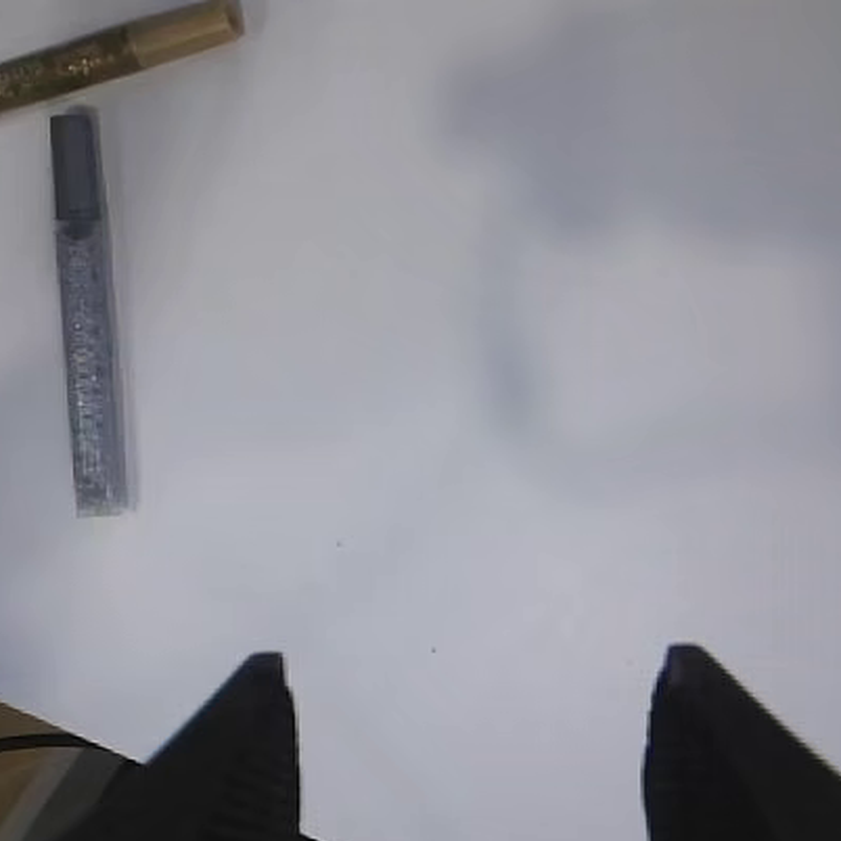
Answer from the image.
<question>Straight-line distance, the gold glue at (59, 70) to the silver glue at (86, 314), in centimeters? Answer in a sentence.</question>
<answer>The actual distance between the gold glue at (59, 70) and the silver glue at (86, 314) is close to 7.7 cm.</answer>
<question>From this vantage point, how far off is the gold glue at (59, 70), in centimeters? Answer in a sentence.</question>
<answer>The gold glue at (59, 70) is at a depth of 32.9 cm.</answer>
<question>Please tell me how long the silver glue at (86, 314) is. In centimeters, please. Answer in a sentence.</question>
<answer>The longest visible dimension of the silver glue at (86, 314) is 13.2 cm.</answer>
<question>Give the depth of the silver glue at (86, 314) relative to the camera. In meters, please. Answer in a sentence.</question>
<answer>Relative to the camera, the silver glue at (86, 314) sits at a depth of 0.339 m.</answer>
